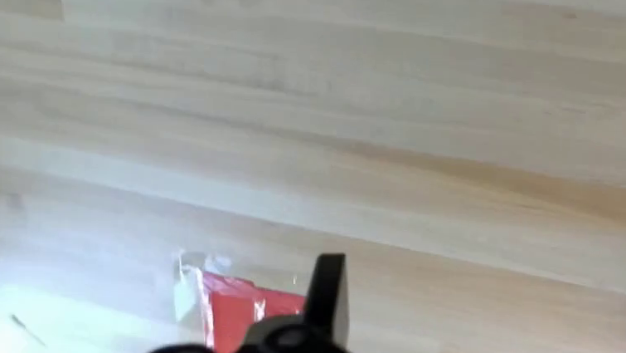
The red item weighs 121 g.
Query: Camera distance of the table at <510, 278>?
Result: roughly 21.4 in
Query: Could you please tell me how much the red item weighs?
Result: 121 g
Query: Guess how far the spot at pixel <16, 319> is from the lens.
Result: roughly 32.9 in
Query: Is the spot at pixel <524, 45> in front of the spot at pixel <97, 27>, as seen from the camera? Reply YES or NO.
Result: YES
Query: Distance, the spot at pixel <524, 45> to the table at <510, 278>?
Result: roughly 8.5 in
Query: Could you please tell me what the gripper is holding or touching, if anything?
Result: It isn't clear whether the gripper is touching anything, but it overlaps a red item in shiny clear wrapping in this view.
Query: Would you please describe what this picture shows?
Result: The picture shows a pale wooden surface with a red item in shiny clear wrapping near the bottom edge, partly hidden by a dark gripper.
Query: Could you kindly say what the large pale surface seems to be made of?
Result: It seems to be made of wood.
